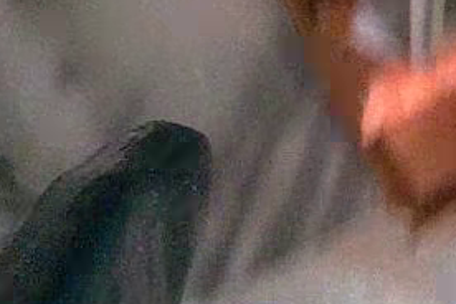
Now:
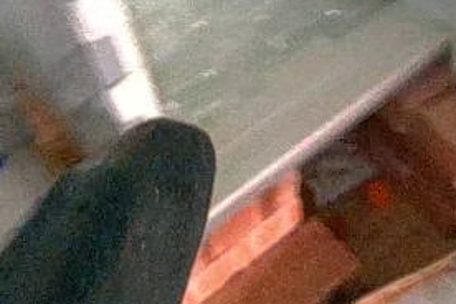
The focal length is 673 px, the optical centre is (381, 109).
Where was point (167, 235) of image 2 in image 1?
on the gripper
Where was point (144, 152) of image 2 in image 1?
on the gripper
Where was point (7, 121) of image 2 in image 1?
out of view
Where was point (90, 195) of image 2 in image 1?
on the gripper
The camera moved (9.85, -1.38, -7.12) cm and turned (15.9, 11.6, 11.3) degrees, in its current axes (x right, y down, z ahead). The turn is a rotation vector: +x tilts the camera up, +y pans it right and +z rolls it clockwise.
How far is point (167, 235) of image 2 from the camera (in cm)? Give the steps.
Same point in image 1: it moves with the camera, so can't triangulate
Estimated depth ≈ 8.3 cm
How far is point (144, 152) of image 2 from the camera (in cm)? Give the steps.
Same point in image 1: it moves with the camera, so can't triangulate
Estimated depth ≈ 8.3 cm
